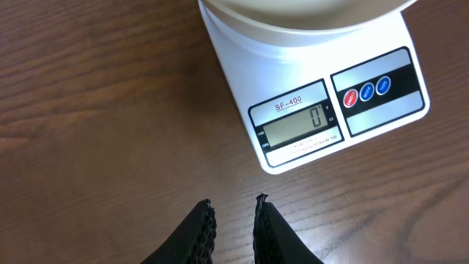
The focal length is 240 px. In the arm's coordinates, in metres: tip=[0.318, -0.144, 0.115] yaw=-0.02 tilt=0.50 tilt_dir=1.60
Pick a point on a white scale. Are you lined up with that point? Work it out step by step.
White scale: at (325, 94)
Going straight down, the gripper lands at: (238, 175)
Gap right in the picture ~ 0.070 m
Gap up in the picture ~ 0.069 m
Picture right, in the arm's axes = (cos(yaw), sin(yaw)) = (cos(-0.02), sin(-0.02)) = (1.000, -0.020)
Picture up, in the arm's axes = (-sin(yaw), cos(yaw)) = (0.020, 1.000)
Move = gap right * picture right + gap up * picture up = 0.070 * (1.000, -0.020) + 0.069 * (0.020, 1.000) = (0.071, 0.068) m
New position = tip + move = (0.318, -0.144) + (0.071, 0.068) = (0.389, -0.076) m
Length of the move = sqrt(0.071**2 + 0.068**2) = 0.098 m
Lined up (within 0.02 m)? 0.098 >= 0.02, so no
